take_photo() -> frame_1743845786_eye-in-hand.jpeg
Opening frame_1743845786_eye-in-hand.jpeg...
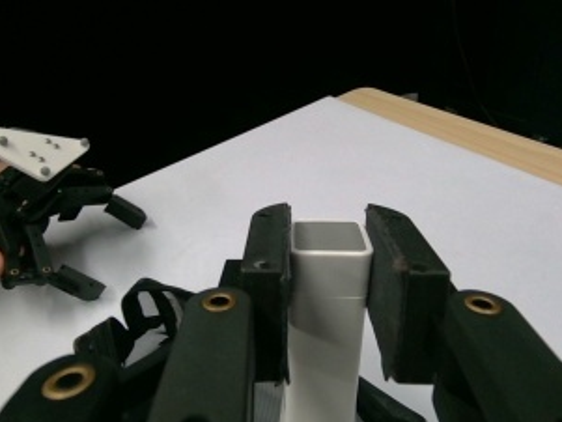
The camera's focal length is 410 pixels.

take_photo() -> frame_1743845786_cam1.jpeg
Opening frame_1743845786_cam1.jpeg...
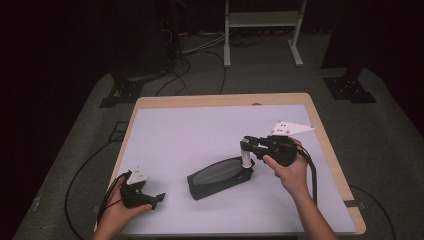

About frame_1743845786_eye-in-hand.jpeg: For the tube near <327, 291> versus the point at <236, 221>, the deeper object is the point at <236, 221>.
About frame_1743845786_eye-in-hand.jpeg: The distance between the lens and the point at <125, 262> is 389 mm.
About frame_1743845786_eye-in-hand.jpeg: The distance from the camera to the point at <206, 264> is 366 mm.
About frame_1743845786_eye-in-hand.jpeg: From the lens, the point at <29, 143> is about 315 mm away.
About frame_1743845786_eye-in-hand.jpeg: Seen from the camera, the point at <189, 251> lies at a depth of 385 mm.
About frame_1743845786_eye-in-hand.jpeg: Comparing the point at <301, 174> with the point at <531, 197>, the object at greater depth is the point at <301, 174>.
